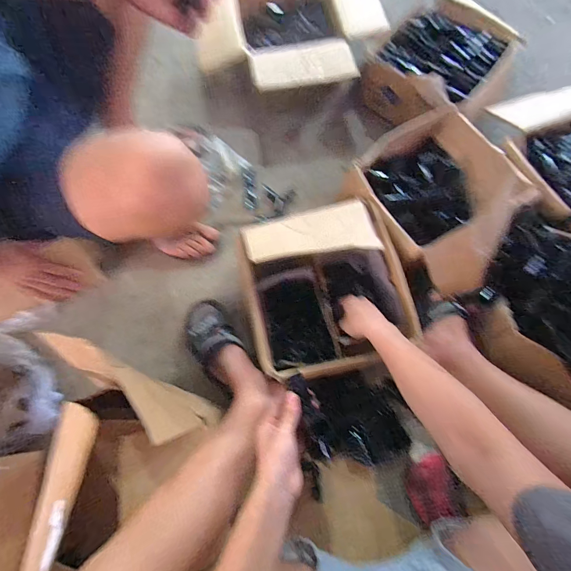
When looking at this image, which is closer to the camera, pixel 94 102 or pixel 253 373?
pixel 253 373

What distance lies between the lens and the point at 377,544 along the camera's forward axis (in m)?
0.57

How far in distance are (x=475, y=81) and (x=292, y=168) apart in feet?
1.71

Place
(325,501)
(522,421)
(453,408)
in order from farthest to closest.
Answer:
(325,501) → (522,421) → (453,408)

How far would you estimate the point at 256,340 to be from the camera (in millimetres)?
599

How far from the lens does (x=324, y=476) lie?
2.014 feet

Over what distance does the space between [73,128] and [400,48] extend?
2.952 ft

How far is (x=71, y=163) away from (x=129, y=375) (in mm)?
295

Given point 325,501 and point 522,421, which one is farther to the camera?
point 325,501

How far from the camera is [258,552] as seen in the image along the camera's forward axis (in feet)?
1.25

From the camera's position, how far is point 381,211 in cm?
67.4

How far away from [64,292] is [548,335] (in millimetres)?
1026

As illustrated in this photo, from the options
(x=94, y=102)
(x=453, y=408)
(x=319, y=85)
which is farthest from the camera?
(x=319, y=85)

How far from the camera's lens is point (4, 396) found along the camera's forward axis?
0.60m

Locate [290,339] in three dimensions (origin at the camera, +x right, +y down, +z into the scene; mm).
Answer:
(10, 112, 656)

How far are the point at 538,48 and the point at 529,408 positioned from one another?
4.414 ft

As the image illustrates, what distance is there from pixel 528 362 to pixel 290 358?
448 mm

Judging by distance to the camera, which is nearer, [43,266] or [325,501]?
[325,501]

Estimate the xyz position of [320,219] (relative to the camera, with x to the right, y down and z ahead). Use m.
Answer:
(0.072, -0.134, 0.647)

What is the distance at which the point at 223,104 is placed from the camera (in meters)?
0.99

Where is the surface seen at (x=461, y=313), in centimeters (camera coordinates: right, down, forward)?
(35.1, 5.7, 63.1)

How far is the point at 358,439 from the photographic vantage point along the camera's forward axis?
2.088 ft

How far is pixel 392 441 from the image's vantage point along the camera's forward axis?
24.81 inches
